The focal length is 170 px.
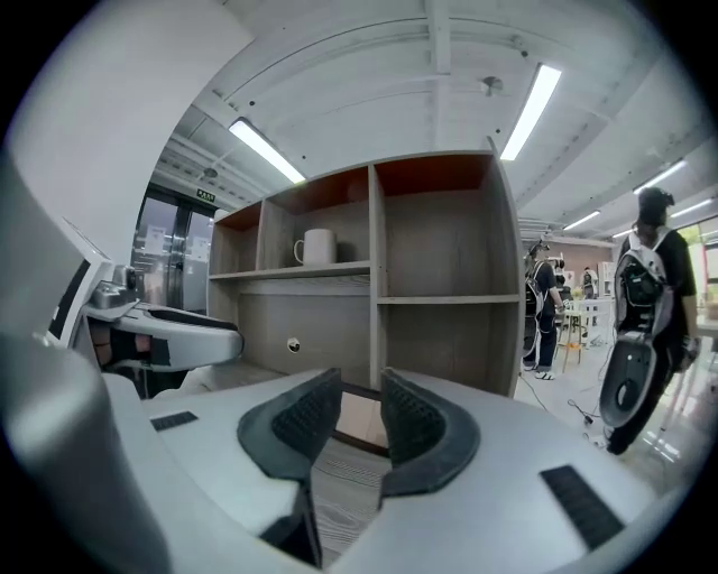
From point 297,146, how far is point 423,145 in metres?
1.674

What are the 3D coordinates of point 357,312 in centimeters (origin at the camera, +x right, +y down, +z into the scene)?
(-1.1, 7.2, 45.0)

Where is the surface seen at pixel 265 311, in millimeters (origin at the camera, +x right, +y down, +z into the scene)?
(-348, 93, 562)

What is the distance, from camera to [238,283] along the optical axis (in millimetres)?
602

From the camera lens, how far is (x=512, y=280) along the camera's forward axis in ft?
0.786

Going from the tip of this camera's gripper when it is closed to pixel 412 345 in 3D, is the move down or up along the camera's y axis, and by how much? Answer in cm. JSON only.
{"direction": "down", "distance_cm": 9.8}

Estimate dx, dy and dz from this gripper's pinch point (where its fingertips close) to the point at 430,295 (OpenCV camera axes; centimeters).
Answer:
(17.4, -2.9, 28.6)

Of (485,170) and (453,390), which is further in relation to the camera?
(485,170)

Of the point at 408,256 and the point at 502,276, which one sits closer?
the point at 502,276

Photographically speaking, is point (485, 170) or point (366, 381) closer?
point (485, 170)

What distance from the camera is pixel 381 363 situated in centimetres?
34.4

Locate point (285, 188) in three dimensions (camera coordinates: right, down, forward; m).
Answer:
(-0.196, -0.250, 0.382)

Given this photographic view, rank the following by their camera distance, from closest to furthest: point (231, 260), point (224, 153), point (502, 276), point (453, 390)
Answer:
1. point (453, 390)
2. point (502, 276)
3. point (231, 260)
4. point (224, 153)

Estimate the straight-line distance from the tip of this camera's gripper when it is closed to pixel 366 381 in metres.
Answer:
0.388

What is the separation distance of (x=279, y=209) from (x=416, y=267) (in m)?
0.431

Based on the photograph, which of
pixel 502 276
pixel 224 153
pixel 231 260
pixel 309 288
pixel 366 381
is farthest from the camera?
pixel 224 153

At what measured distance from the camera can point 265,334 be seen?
0.561 m

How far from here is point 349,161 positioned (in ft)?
7.202

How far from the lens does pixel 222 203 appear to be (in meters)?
2.636

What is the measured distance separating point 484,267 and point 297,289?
0.511 m

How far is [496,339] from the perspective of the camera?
298 mm

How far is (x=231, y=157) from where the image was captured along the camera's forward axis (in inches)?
67.78

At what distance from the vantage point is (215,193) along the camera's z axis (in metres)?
2.319

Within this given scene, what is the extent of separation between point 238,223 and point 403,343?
70.3 centimetres

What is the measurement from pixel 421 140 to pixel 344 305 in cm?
243.8

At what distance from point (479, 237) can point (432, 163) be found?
20.5cm

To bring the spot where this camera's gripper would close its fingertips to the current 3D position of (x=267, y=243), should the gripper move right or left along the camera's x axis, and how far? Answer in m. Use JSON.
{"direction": "left", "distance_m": 0.252}
